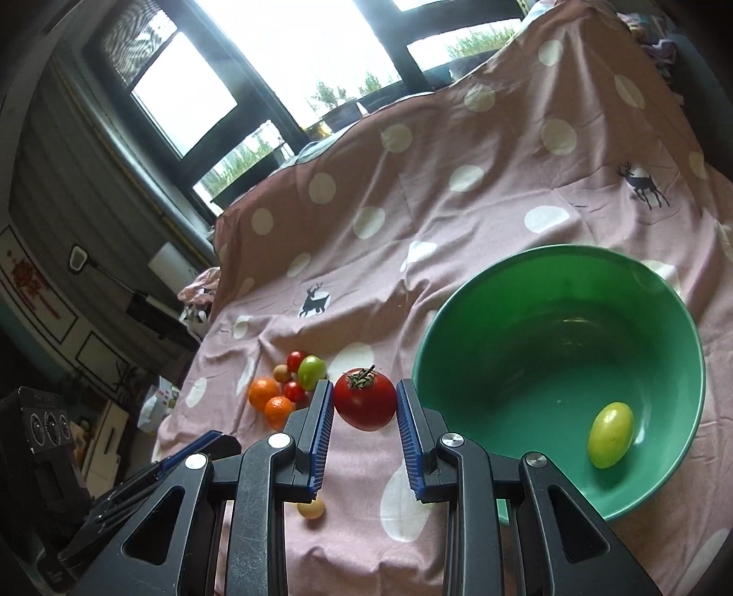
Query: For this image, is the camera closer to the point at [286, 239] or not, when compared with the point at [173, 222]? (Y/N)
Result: Y
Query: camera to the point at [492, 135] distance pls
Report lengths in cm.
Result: 41.2
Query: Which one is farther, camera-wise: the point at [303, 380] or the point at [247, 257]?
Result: point at [247, 257]
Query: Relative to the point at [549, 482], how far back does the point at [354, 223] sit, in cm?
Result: 48.3
